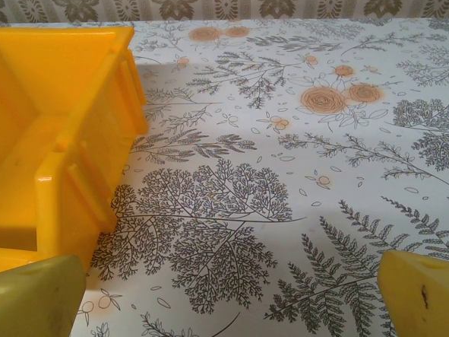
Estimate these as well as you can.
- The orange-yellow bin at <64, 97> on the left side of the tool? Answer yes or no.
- yes
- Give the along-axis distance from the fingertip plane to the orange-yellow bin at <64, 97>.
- I'd say 181 millimetres.
